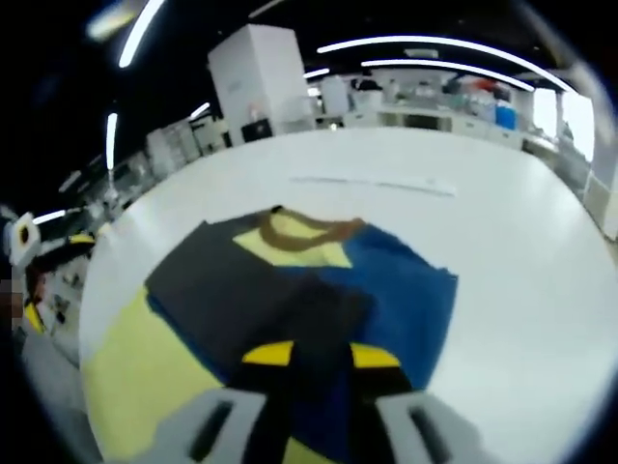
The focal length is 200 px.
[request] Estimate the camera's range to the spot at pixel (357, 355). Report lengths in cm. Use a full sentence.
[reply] Along the camera's viewing axis, the spot at pixel (357, 355) is 9.5 centimeters out.
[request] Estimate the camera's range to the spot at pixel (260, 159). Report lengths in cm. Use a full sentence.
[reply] Along the camera's viewing axis, the spot at pixel (260, 159) is 62.0 centimeters out.
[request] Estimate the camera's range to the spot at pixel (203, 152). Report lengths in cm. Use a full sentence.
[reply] Along the camera's viewing axis, the spot at pixel (203, 152) is 468.3 centimeters out.
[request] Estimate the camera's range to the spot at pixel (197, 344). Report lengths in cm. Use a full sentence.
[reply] Along the camera's viewing axis, the spot at pixel (197, 344) is 13.6 centimeters out.
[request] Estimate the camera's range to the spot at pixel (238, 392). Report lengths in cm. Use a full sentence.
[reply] Along the camera's viewing axis, the spot at pixel (238, 392) is 5.9 centimeters out.
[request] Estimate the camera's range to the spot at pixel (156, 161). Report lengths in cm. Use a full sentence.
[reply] Along the camera's viewing axis, the spot at pixel (156, 161) is 374.1 centimeters out.
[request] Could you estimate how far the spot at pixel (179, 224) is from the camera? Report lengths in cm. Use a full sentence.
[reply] The camera sees the spot at pixel (179, 224) at a depth of 35.8 centimeters.
